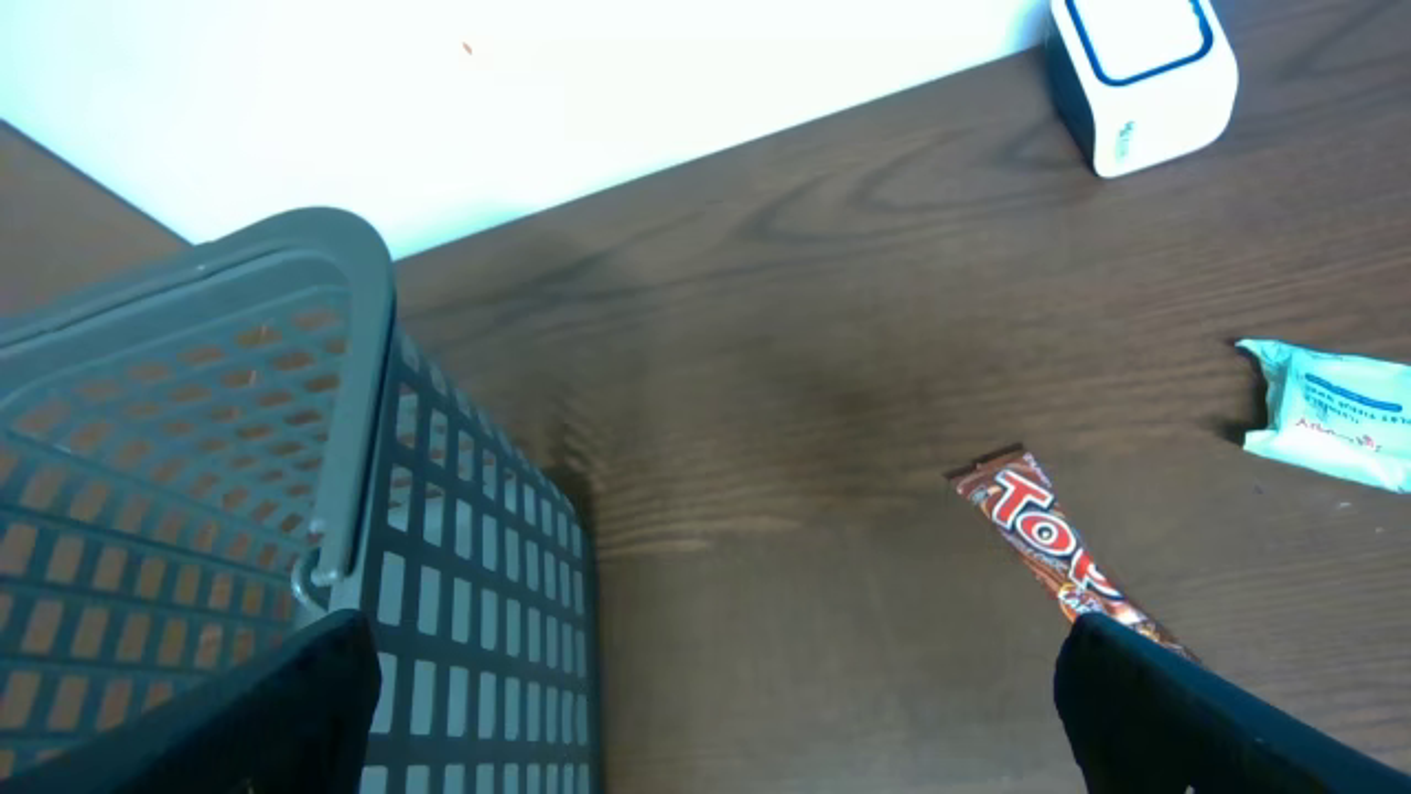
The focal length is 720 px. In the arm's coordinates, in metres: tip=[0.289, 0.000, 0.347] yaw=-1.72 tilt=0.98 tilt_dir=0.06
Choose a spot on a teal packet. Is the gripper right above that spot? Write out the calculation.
Teal packet: pixel (1339, 395)
Where the gripper would land: (896, 750)
Error right in the picture ≈ 0.256 m
Error up in the picture ≈ 0.169 m
Picture right, in the arm's axes = (cos(yaw), sin(yaw)) = (cos(-1.72), sin(-1.72)) = (-0.149, -0.989)
Picture up, in the arm's axes = (-sin(yaw), cos(yaw)) = (0.989, -0.149)
Move = error right * picture right + error up * picture up = 0.256 * (-0.149, -0.989) + 0.169 * (0.989, -0.149) = (0.129, -0.278) m
New position = tip + move = (0.289, 0.000) + (0.129, -0.278) = (0.418, -0.278) m
Distance to move = sqrt(0.129^2 + (-0.278)^2) = 0.306 m
Lined up (within 0.02 m)? 0.306 >= 0.02, so no
